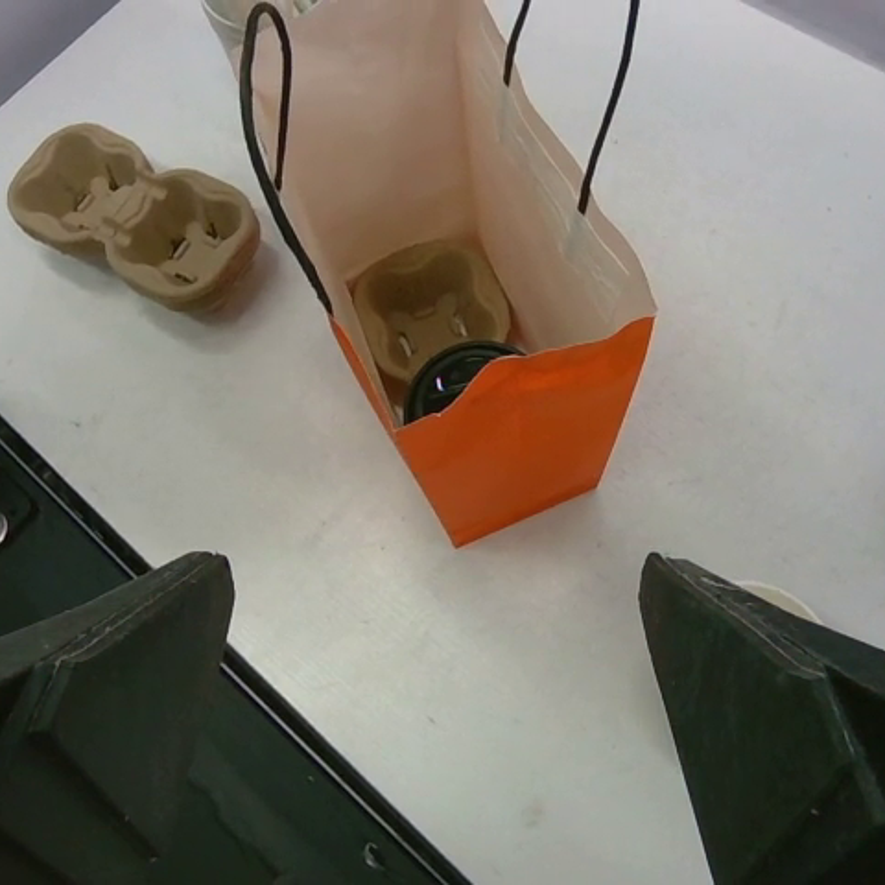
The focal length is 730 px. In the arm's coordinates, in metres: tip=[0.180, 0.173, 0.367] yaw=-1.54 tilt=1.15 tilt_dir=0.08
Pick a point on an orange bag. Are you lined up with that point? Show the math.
Orange bag: pixel (397, 115)
Spot straight below the gripper: (481, 614)
Gap right in the image ≈ -0.039 m
Gap up in the image ≈ 0.267 m
Image right, in the arm's axes = (cos(yaw), sin(yaw)) = (cos(-1.54), sin(-1.54)) = (0.031, -1.000)
Image up, in the arm's axes = (-sin(yaw), cos(yaw)) = (1.000, 0.031)
Move = gap right × image right + gap up × image up = -0.039 × (0.031, -1.000) + 0.267 × (1.000, 0.031) = (0.266, 0.047) m
Target = tip + move = (0.180, 0.173) + (0.266, 0.047) = (0.446, 0.220) m
Distance to move = √(0.266² + 0.047²) = 0.270 m
Lined up (within 0.02 m)? 0.270 ≥ 0.02, so no
